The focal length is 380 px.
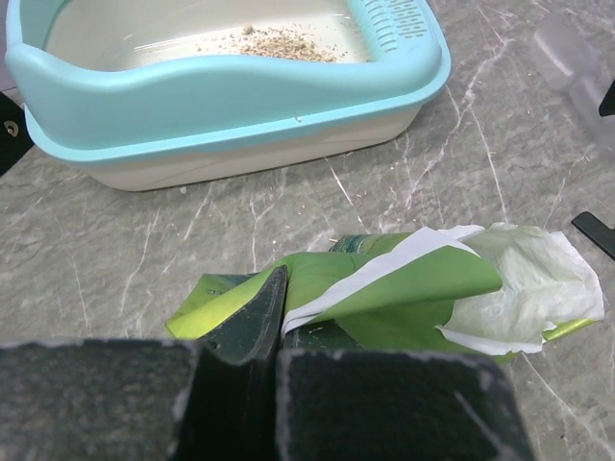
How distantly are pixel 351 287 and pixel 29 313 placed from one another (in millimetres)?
427

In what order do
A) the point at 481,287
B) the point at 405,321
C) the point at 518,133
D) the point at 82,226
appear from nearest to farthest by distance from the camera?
1. the point at 481,287
2. the point at 405,321
3. the point at 82,226
4. the point at 518,133

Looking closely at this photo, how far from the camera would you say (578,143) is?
1.570 ft

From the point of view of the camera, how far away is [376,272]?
0.107 meters

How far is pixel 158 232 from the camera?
1.423 feet

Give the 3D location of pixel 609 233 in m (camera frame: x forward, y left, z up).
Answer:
(0.412, -0.337, -0.001)

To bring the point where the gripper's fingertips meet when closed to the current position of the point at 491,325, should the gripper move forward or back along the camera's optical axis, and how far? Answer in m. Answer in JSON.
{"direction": "forward", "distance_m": 0.020}

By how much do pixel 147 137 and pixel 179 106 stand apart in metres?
0.049

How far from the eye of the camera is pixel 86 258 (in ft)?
1.379

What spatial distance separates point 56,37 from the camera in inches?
17.78

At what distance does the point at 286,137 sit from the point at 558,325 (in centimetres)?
29.2

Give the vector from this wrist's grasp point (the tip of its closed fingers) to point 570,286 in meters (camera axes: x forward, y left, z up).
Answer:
(0.034, -0.136, -0.009)

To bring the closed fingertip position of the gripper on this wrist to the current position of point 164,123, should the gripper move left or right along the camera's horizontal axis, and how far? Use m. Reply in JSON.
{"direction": "left", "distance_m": 0.129}

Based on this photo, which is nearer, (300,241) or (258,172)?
(300,241)

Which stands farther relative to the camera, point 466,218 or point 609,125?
point 609,125

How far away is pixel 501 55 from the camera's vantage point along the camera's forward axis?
560 millimetres

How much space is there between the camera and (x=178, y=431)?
0.106 feet

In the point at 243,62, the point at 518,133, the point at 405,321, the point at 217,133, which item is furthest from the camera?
the point at 518,133

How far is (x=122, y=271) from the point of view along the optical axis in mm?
412

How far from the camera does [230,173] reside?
1.481ft

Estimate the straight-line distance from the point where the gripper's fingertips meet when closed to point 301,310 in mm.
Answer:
51

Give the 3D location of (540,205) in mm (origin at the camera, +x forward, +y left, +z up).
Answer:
(437, -275, 33)

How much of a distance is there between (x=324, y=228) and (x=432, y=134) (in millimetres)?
199

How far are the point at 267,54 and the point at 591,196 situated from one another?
46.9cm

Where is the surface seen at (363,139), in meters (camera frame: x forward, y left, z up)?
(0.452, -0.069, 0.112)

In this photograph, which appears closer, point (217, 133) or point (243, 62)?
point (243, 62)

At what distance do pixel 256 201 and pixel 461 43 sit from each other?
41.2cm
